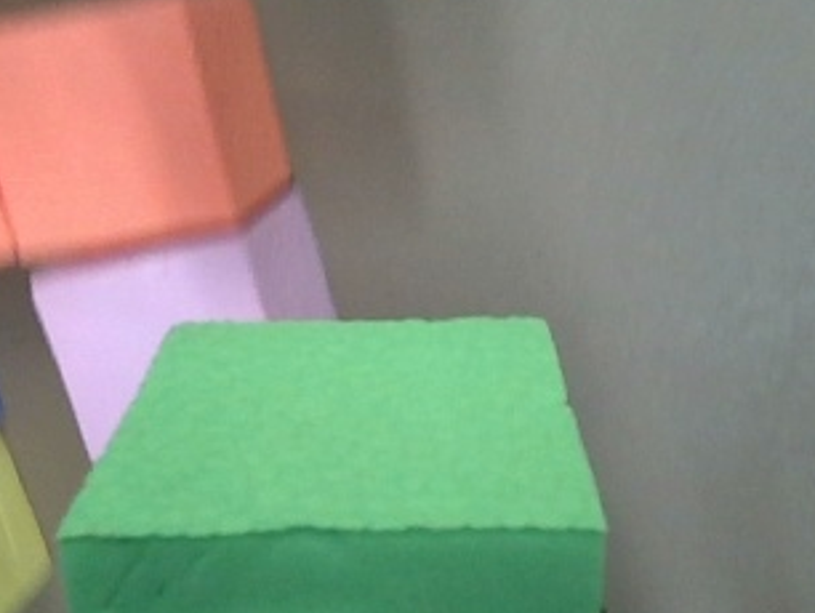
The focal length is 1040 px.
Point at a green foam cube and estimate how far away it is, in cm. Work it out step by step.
Location: (331, 531)
Opposite edges: (73, 609), (600, 609)
Apparent span = 600 − 73 = 527 px
Physical span ≈ 5.8 cm
Distance from the camera = focal length × physical span / apparent span = 1040 × 5.8 / 527 = 11.4 cm
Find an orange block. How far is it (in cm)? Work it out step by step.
Location: (131, 126)
Opposite edges: (104, 1), (150, 242)
Apparent span = √((150 − 104)² + (242 − 1)²) = 245 px
Physical span ≈ 6.2 cm
Distance from the camera = focal length × physical span / apparent span = 1040 × 6.2 / 245 = 26.3 cm
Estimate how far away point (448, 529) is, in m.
0.111
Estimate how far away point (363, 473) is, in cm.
12.2
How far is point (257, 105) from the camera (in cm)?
29.9
